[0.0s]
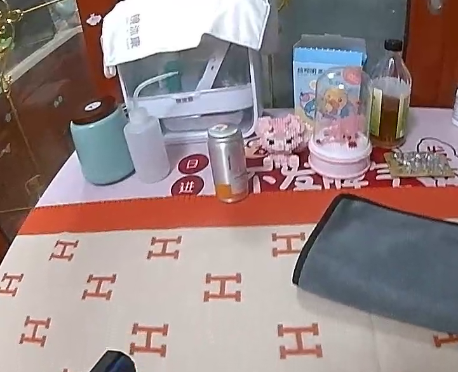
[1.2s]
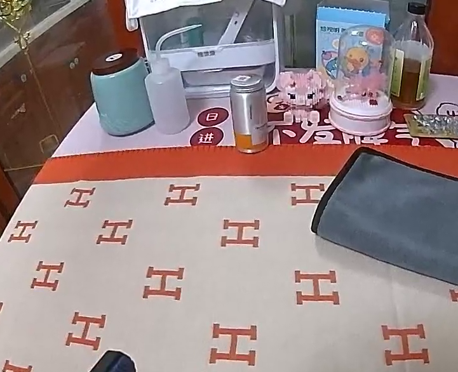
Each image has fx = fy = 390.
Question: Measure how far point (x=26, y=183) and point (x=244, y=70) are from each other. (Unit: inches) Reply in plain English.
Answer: That's roughly 38.7 in.

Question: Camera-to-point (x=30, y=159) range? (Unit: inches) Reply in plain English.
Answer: Its depth is about 48.0 in.

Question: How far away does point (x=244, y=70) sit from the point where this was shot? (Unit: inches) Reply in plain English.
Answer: The depth is 27.8 in.

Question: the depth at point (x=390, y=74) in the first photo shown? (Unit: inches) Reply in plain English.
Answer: I'd estimate 23.6 in.

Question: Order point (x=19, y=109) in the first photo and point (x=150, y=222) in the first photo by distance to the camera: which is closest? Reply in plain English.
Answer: Pretty sure it's point (x=150, y=222) in the first photo.

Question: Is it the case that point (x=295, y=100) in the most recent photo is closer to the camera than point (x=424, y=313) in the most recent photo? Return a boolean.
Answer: false

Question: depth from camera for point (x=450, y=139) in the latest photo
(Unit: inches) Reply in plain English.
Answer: Looks like 22.9 in.

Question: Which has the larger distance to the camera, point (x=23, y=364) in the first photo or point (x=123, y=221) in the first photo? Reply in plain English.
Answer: Point (x=123, y=221) in the first photo is further away.

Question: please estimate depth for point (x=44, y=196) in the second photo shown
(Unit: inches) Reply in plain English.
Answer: About 24.1 in.

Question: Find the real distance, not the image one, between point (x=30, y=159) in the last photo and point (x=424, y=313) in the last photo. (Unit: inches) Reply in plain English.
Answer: I get 49.5 in.

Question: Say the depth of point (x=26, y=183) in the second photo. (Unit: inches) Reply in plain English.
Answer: Roughly 50.9 in.

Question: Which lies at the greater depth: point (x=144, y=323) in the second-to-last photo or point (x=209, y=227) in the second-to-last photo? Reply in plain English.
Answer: Probably point (x=209, y=227) in the second-to-last photo.

